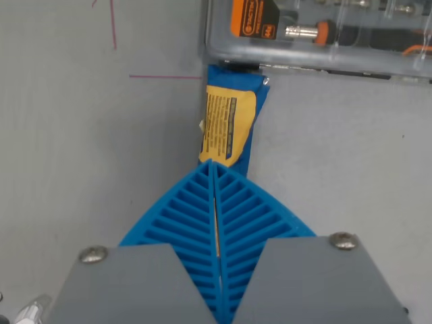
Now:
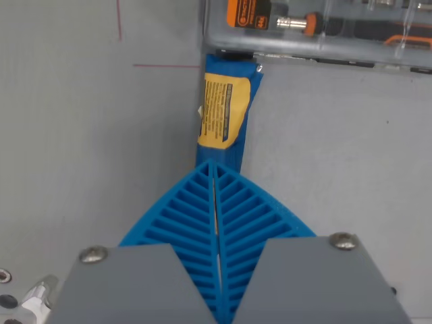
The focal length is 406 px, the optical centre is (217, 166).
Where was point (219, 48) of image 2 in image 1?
[222, 59]
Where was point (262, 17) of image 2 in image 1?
[269, 26]
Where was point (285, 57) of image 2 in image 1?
[294, 68]
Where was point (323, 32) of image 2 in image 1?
[336, 42]
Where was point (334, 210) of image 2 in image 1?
[345, 229]
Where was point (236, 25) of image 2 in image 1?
[241, 35]
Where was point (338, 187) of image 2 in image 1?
[349, 205]
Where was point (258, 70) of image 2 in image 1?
[264, 83]
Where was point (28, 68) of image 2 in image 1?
[17, 79]
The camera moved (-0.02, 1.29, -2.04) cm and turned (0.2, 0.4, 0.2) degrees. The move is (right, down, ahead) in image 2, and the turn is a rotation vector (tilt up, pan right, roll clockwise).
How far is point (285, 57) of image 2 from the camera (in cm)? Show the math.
Same point in image 1: (294, 68)
Lens distortion: small
With the camera's turn undone = (294, 68) rotated by (-0.2, -0.4, -0.2) degrees = (291, 69)
Shift in y = 69 - 57 = 12 px
Pixels from centre = 69 - 166 = -97 px
Depth = (focal length · move down - pixels from centre · move ahead) / shift = (406 · 1.29 - (-97) · (-2.04)) / 12 = (523.74 - 197.88) / 12 = 325.86 / 12 = 27.2 cm
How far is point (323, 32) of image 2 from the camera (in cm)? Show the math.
Same point in image 1: (336, 42)
Lens distortion: small
With the camera's turn undone = (336, 42) rotated by (-0.2, -0.4, -0.2) degrees = (332, 43)
Shift in y = 43 - 32 = 11 px
Pixels from centre = 43 - 166 = -123 px
Depth = (focal length · move down - pixels from centre · move ahead) / shift = (406 · 1.29 - (-123) · (-2.04)) / 11 = (523.74 - 250.92) / 11 = 272.82 / 11 = 24.8 cm
